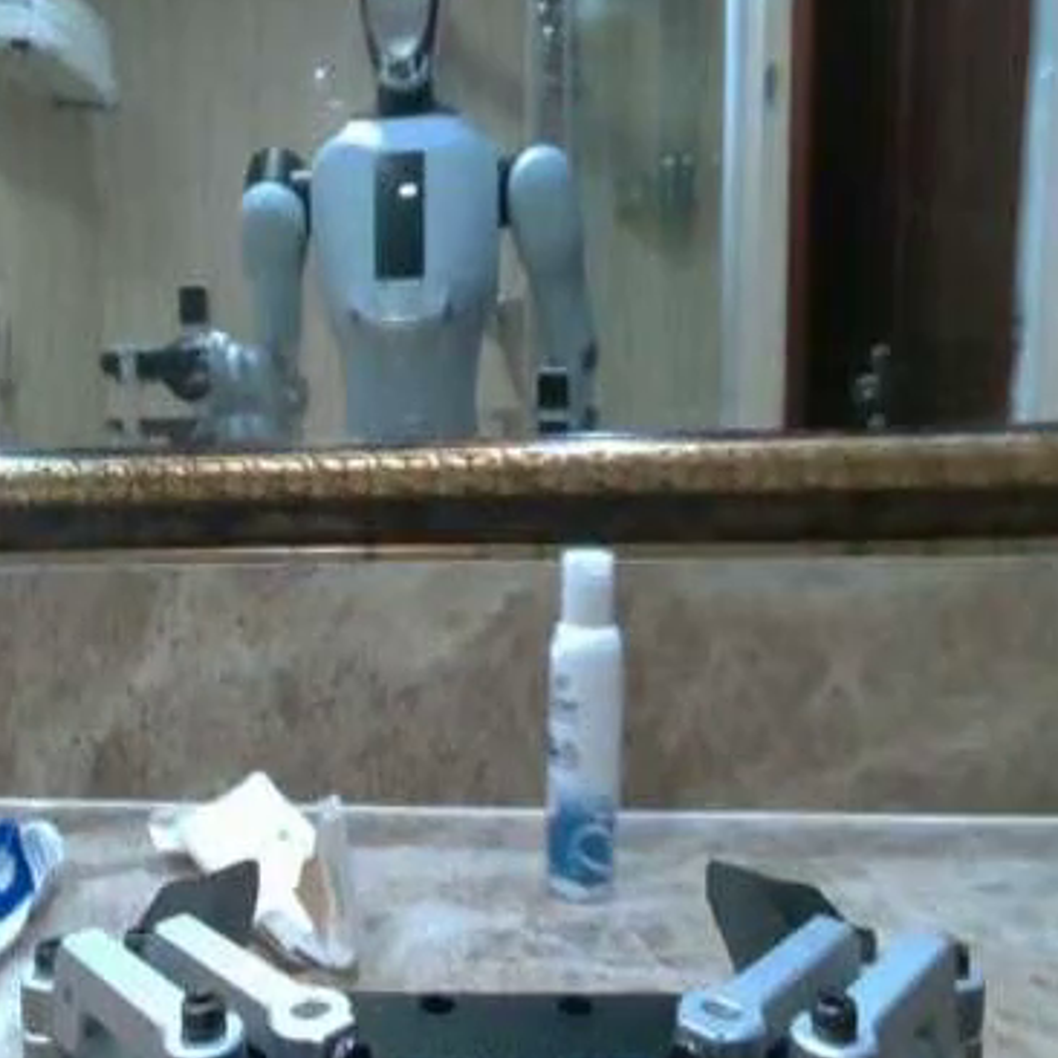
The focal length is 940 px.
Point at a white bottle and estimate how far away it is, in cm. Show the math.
Location: (585, 648)
Edges: (550, 725), (622, 725)
Apparent size = 622 − 550 = 72 px
True size ≈ 3.8 cm
Depth = focal length × true size ÷ apparent size = 940 × 3.8 ÷ 72 = 49.6 cm
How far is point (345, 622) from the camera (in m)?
0.608
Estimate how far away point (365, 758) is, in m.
0.612
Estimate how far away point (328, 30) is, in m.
2.729
